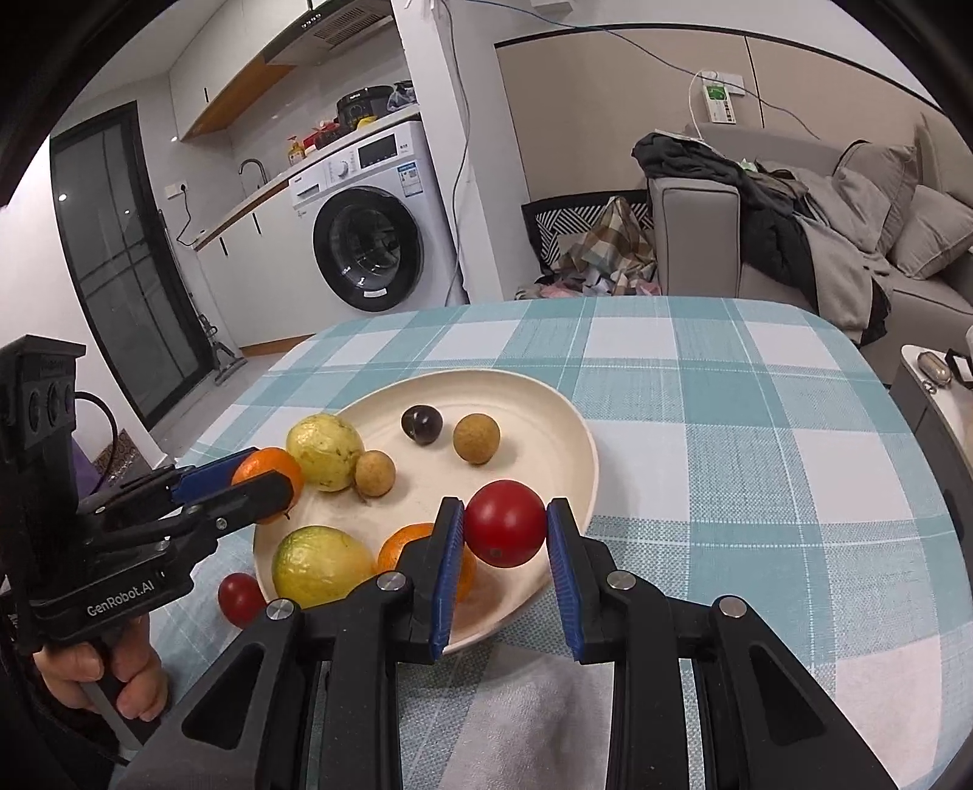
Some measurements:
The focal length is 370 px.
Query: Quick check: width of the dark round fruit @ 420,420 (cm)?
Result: 2.6 cm
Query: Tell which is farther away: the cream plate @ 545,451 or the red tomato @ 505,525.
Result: The cream plate
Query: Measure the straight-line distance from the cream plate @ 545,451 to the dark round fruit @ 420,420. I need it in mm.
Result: 80 mm
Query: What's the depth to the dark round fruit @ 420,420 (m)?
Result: 0.230 m
